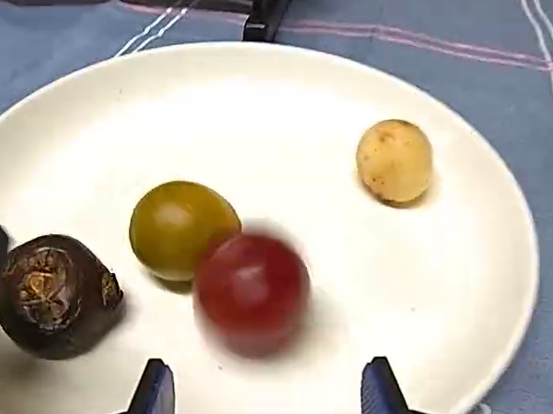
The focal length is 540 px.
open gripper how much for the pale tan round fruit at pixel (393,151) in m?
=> 0.035 metres
